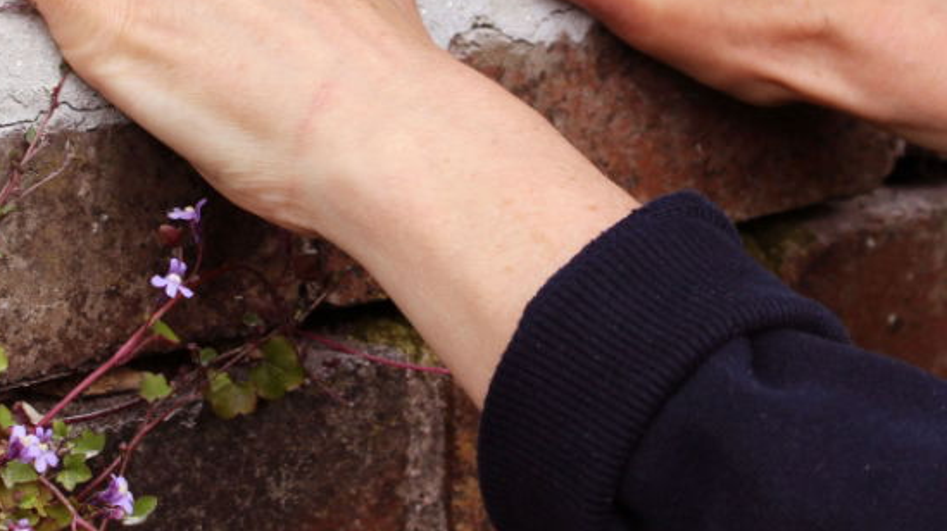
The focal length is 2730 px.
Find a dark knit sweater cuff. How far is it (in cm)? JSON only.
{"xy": [616, 368], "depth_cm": 74.7}
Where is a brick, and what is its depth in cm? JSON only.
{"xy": [121, 254], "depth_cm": 85.1}
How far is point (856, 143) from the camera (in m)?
0.990
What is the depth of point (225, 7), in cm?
80.4
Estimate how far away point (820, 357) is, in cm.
75.5
